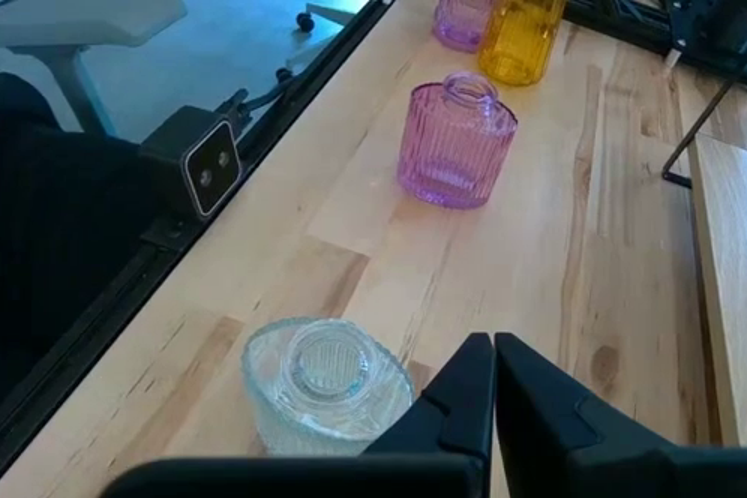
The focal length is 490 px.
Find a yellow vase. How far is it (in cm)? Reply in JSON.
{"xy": [521, 53], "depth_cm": 44.5}
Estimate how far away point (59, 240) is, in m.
0.409
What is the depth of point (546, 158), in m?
0.403
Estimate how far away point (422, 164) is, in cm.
32.2
